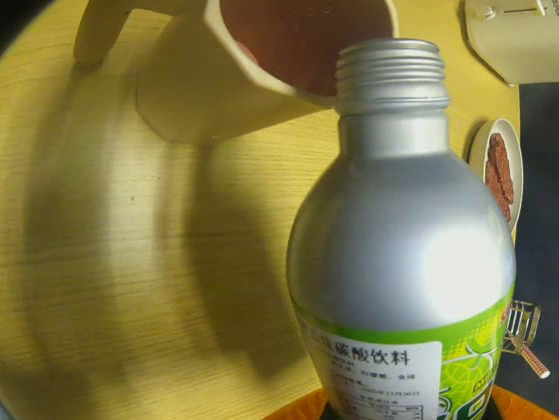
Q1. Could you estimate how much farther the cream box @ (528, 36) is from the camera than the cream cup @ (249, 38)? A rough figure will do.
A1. 3 in

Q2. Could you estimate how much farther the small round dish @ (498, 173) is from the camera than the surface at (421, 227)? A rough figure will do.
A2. 13 in

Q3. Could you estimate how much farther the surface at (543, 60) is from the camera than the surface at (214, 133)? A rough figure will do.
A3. 6 in

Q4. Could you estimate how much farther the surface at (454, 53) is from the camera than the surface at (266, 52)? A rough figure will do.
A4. 6 in

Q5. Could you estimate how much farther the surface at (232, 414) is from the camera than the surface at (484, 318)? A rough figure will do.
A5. 6 in

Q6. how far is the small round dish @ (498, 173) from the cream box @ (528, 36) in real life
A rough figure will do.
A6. 10 in

